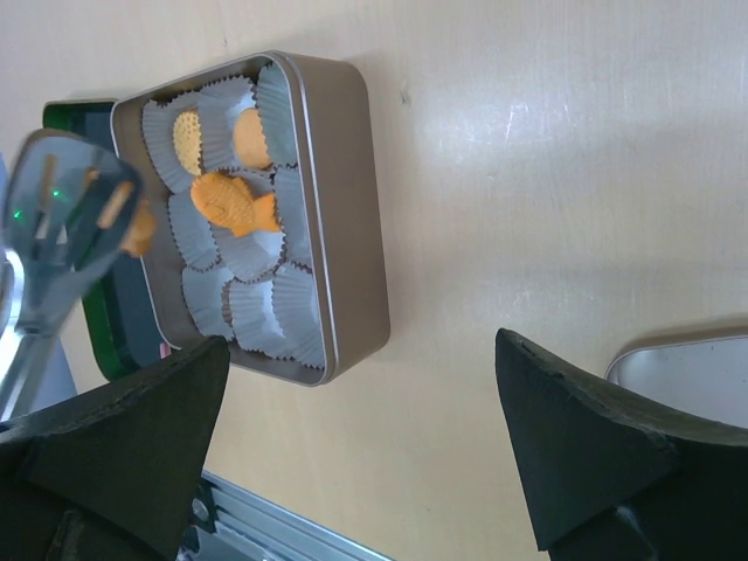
Operator: Fingertips to the orange fish cookie at (222, 198), what's the distance, in metres?
Robot: Approx. 0.196m
